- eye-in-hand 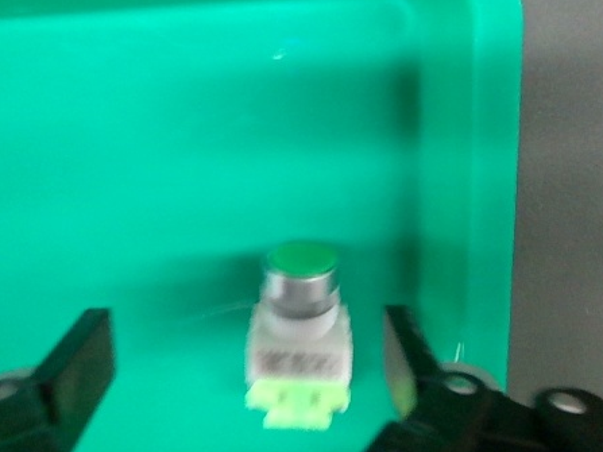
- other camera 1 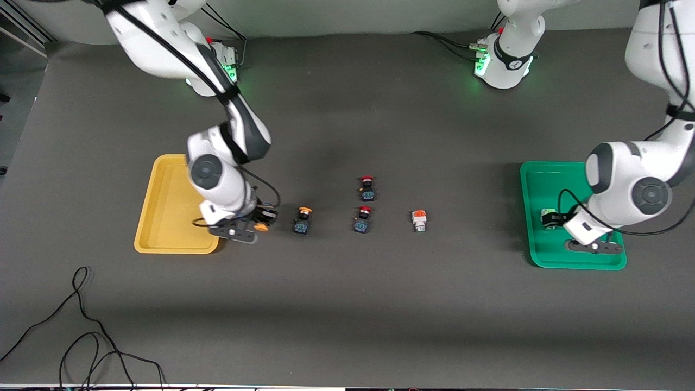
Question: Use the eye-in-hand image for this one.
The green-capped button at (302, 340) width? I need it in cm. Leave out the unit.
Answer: 3.8

